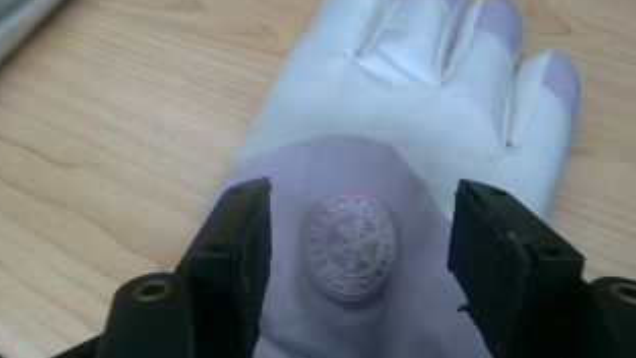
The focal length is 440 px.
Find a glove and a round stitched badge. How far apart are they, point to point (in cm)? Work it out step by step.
Glove: pixel (403, 110), depth: about 17.2 cm
Round stitched badge: pixel (350, 234), depth: about 14.5 cm
Gap in the image plane: about 5.1 cm
Depth gap = 17.2 - 14.5 = 2.7 cm
Total distance = sqrt(gap in the image plane^2 + depth gap^2) = sqrt(5.1^2 + 2.7^2) = 5.8 cm
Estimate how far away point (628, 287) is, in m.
0.07
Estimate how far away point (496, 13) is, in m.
0.19
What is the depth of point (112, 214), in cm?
16.7
